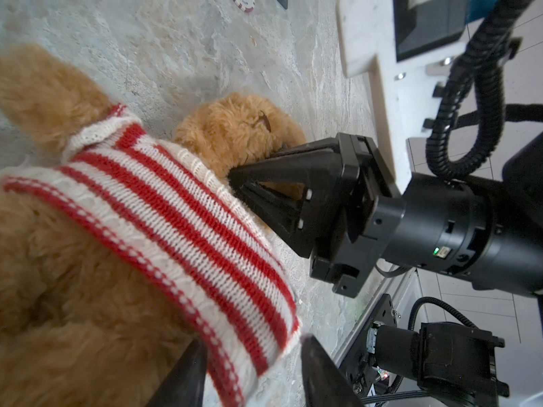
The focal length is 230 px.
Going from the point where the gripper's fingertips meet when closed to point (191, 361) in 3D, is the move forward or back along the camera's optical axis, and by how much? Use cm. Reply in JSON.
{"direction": "back", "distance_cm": 1.9}

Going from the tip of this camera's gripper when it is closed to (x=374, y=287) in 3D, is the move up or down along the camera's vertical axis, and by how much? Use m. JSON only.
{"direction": "down", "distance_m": 0.095}

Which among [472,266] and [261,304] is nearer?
[261,304]

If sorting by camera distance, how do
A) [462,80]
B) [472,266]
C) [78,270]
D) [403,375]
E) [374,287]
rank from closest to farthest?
[78,270] < [462,80] < [472,266] < [403,375] < [374,287]

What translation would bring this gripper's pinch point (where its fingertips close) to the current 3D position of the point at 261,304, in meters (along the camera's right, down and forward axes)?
(0.003, -0.011, 0.014)

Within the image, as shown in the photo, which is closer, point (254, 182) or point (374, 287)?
point (254, 182)

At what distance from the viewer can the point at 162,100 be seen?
0.628 feet

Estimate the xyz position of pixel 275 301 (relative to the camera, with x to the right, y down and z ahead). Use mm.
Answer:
(2, 45, 110)

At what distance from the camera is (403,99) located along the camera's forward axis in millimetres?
120

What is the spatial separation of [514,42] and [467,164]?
54mm

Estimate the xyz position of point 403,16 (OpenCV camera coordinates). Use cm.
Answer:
(5.2, -7.0, 10.1)

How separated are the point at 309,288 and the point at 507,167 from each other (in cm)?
22.2

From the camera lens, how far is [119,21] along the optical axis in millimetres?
176

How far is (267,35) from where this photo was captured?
0.310 metres

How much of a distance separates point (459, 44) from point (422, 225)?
0.080 m

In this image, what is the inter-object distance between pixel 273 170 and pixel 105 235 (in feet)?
0.314

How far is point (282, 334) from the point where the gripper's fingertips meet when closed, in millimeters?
22

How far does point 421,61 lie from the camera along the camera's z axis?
0.107m

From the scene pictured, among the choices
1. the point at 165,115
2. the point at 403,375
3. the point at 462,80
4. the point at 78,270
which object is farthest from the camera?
the point at 403,375

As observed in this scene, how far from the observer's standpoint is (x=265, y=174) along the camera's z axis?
0.493 ft

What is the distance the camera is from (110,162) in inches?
4.11

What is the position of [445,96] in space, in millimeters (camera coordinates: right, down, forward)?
(86, -49, 124)

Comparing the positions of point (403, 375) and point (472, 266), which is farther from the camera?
point (403, 375)

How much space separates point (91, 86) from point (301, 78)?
0.968 feet

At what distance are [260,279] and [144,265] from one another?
52 millimetres

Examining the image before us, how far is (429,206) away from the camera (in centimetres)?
13.5

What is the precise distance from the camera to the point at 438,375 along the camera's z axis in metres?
0.283
